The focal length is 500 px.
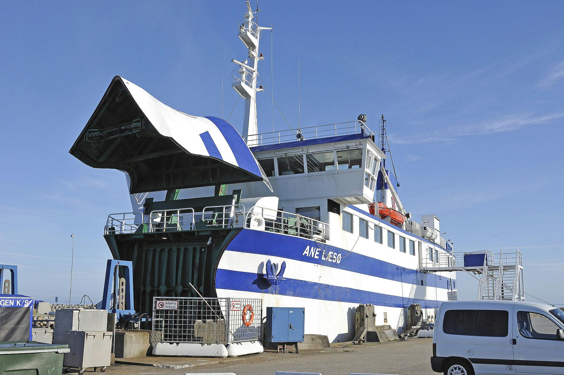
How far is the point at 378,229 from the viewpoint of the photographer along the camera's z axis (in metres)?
27.3

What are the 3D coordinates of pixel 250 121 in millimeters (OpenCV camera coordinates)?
(-1649, -3467, 26234)

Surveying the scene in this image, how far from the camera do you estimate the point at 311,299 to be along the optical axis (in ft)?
66.2

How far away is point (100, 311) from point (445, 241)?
120ft

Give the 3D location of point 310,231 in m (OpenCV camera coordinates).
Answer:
(1.19, 1.87, 21.28)

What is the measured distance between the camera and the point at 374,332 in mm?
23516

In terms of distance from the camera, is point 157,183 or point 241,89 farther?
point 241,89

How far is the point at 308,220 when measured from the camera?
2217 cm

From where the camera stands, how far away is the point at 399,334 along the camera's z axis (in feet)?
92.4

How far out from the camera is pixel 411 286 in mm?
32219

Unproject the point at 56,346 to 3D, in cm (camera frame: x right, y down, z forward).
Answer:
(-328, 231, 731)

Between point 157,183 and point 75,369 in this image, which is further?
point 157,183

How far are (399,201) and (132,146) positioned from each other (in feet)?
70.2

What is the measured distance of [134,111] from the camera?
1739 cm

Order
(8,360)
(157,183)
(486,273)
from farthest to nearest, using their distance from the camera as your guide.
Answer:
(486,273), (157,183), (8,360)

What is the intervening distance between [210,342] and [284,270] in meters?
4.35

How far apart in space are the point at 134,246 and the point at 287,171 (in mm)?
8257

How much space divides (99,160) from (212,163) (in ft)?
14.4

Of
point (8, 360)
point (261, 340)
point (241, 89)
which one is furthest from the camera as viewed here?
point (241, 89)

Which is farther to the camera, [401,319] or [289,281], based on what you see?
[401,319]

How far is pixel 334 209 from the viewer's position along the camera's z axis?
22766 millimetres

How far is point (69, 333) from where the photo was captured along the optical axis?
12531 millimetres

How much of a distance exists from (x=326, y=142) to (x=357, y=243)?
5379mm
